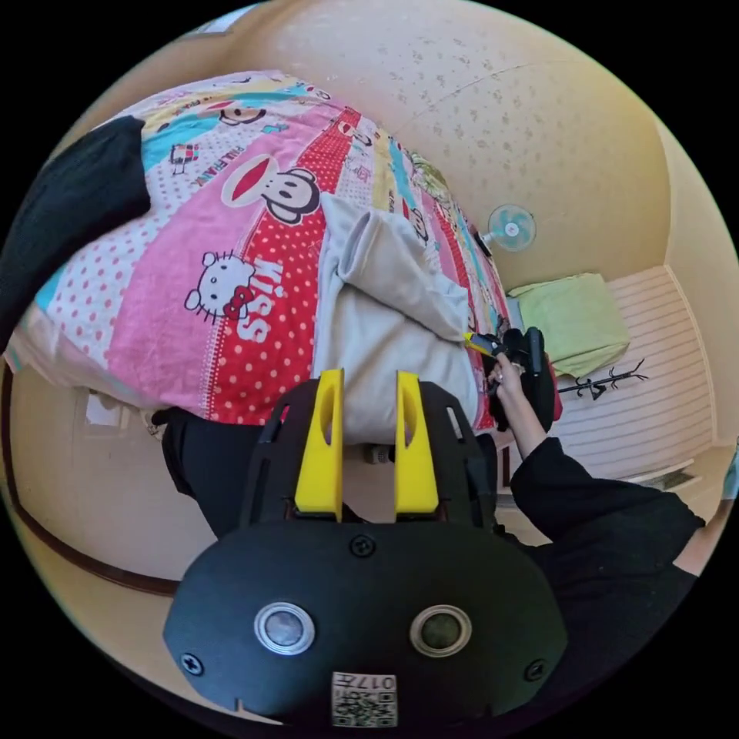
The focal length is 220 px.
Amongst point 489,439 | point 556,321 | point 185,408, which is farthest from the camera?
point 556,321

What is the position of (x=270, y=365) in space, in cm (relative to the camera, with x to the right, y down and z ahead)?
(-11.3, -1.2, 22.2)

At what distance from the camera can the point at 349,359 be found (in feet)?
0.941

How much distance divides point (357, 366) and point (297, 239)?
0.211 meters

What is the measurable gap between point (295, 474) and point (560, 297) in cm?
268.1

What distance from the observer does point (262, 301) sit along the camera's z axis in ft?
0.715

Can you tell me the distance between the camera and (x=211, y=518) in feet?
0.574

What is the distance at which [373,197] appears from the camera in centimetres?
46.7

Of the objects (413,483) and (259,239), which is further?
(259,239)

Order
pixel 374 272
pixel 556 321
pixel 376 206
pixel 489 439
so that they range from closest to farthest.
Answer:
pixel 374 272 < pixel 376 206 < pixel 489 439 < pixel 556 321

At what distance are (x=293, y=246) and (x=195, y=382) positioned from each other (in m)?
0.221

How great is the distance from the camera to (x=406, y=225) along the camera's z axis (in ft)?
1.357

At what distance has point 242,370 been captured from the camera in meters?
0.204

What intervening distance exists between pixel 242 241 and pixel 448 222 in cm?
108.9

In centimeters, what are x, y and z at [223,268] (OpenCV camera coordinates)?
(-16.9, -12.1, 19.2)

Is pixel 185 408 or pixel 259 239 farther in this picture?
pixel 259 239

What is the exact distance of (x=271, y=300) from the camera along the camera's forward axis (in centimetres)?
22.6

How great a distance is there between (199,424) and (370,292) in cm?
30.0

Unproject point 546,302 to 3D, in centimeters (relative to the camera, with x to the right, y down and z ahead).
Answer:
(179.0, -76.3, 176.9)

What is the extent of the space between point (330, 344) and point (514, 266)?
233.0cm

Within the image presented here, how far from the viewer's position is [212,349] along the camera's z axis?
0.182 m

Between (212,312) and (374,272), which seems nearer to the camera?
(212,312)

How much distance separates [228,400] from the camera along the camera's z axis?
0.203m
